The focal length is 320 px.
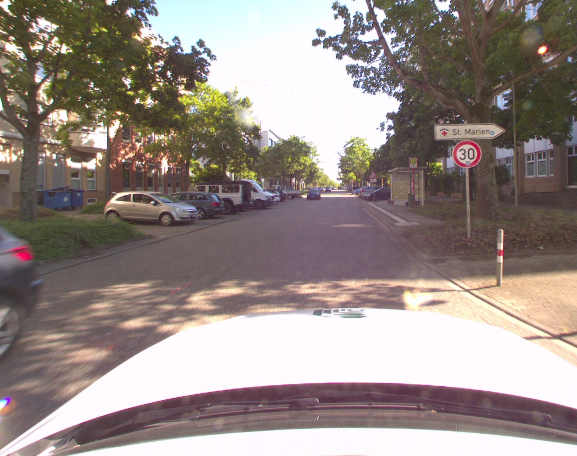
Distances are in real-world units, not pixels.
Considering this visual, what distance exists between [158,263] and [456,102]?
8.42 m

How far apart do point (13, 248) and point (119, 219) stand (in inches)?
311

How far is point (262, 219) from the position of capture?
16.7m

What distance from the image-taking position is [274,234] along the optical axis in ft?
36.2

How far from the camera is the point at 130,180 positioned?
30221mm

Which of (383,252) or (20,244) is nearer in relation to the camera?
(20,244)

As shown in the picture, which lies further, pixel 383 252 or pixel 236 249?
pixel 236 249

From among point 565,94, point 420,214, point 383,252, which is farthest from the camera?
point 420,214

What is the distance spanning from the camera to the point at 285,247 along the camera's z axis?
8533 mm

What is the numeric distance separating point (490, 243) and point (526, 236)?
101 inches

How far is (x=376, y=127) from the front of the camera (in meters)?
22.1

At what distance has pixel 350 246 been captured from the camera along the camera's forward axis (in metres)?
8.48

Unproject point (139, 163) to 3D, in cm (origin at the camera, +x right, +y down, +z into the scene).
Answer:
(-1329, -595, 3119)

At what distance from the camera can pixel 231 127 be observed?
27.6 m

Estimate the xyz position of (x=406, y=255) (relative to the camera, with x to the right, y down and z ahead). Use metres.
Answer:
(2.73, 0.62, 7.18)

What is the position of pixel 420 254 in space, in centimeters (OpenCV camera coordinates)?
(293, 58, 684)

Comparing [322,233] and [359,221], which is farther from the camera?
[359,221]

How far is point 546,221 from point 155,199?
569 inches

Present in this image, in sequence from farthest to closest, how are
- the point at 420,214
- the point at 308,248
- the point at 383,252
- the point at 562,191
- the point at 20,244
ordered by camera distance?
the point at 562,191
the point at 420,214
the point at 308,248
the point at 383,252
the point at 20,244

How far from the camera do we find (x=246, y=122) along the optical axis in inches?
1379

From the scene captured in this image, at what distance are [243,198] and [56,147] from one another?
12.8m

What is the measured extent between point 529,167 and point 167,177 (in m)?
35.8

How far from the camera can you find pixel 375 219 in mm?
15544
